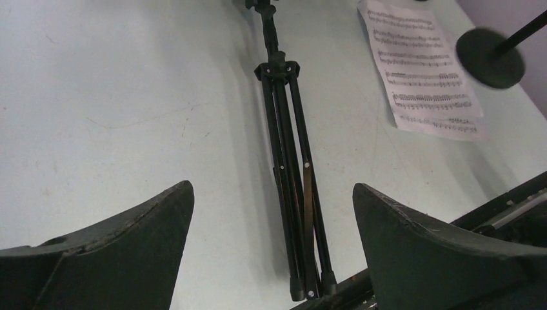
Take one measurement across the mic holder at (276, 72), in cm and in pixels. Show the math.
True size ≈ 5.2 cm
Opposite edges: (271, 150), (309, 144)
Apparent size = √((309 − 271)² + (150 − 144)²) = 38 px
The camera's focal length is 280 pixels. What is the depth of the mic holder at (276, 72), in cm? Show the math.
Distance = focal length × true size / apparent size = 280 × 5.2 / 38 = 38.3 cm
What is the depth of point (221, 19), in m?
0.493
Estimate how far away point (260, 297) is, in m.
0.342
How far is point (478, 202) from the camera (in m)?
0.482
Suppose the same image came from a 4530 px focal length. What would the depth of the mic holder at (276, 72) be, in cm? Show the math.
Distance = focal length × true size / apparent size = 4530 × 5.2 / 38 = 619.9 cm
